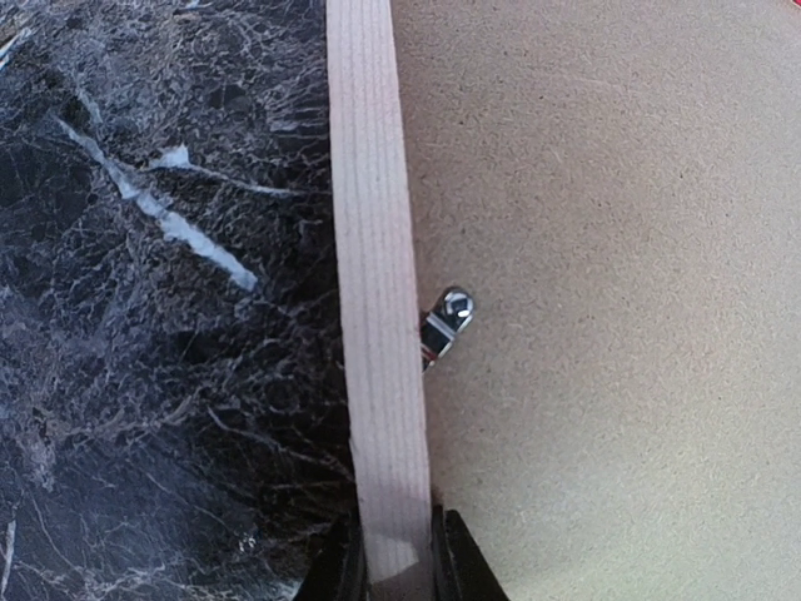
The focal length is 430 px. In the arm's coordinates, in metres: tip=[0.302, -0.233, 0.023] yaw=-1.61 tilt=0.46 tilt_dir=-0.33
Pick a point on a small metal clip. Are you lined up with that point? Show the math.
Small metal clip: at (448, 318)
Where the gripper would land: (399, 529)
Gap right in the image ≈ 0.012 m
Gap up in the image ≈ 0.051 m
Image right, in the arm's axes = (cos(yaw), sin(yaw)) = (cos(-1.61), sin(-1.61)) = (-0.039, -0.999)
Image up, in the arm's axes = (-sin(yaw), cos(yaw)) = (0.999, -0.039)
Move = gap right × image right + gap up × image up = 0.012 × (-0.039, -0.999) + 0.051 × (0.999, -0.039) = (0.050, -0.014) m
Target = tip + move = (0.302, -0.233) + (0.050, -0.014) = (0.352, -0.247) m
Distance to move = √(0.050² + (-0.014)²) = 0.052 m
Lined up (within 0.02 m)? 0.052 ≥ 0.02, so no
